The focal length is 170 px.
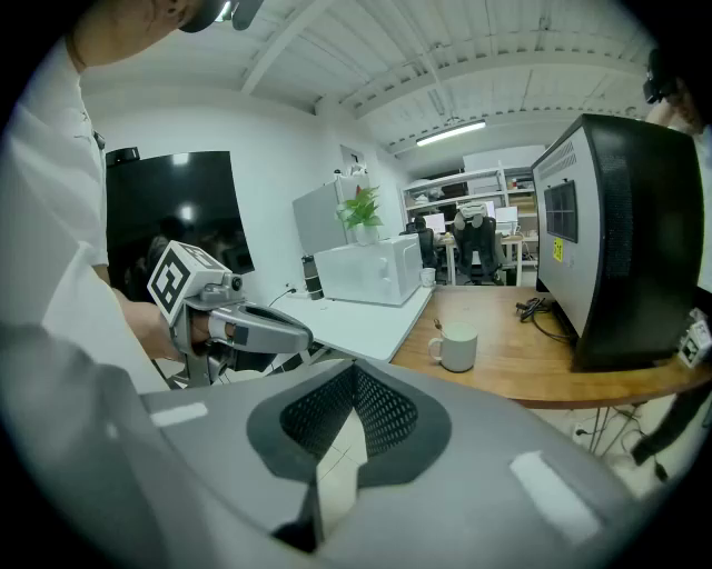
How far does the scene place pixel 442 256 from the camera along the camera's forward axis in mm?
2614

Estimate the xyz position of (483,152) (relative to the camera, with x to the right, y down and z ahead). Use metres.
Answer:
(2.705, -2.747, 2.556)

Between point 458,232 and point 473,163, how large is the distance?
107.38 inches

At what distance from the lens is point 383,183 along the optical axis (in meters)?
2.55

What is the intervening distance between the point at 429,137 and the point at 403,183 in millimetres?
1212

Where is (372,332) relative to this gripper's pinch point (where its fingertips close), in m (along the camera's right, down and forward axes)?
(0.057, 0.112, 0.417)

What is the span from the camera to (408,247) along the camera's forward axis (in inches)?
26.82

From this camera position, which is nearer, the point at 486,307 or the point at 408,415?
the point at 408,415

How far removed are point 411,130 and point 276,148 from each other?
8.854ft

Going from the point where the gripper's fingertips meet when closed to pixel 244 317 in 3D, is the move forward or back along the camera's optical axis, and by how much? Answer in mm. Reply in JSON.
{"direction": "forward", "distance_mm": 41}

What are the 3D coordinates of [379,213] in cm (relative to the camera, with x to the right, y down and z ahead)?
(34.8, -100.5, 239.7)

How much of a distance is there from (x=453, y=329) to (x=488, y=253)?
180.7 cm

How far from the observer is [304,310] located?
0.82 metres

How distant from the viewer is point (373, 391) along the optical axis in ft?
0.27

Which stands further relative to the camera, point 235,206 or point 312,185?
point 312,185

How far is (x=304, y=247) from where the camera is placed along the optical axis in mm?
1448

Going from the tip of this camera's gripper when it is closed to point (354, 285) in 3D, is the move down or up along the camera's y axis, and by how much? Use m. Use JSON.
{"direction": "up", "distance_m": 0.036}

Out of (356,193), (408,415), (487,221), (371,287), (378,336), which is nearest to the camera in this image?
(408,415)

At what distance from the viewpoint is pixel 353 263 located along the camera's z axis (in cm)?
70.3

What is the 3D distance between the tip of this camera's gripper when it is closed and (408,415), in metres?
0.06

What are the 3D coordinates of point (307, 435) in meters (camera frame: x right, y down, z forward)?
(-0.023, 0.073, 0.061)

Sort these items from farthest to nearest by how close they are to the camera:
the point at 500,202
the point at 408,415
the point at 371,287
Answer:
the point at 500,202 → the point at 371,287 → the point at 408,415

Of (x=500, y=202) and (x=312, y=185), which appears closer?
(x=312, y=185)

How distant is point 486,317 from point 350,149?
88.08 inches

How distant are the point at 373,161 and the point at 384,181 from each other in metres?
0.47

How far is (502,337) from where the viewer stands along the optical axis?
1.215 feet

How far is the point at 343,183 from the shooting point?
3.679ft
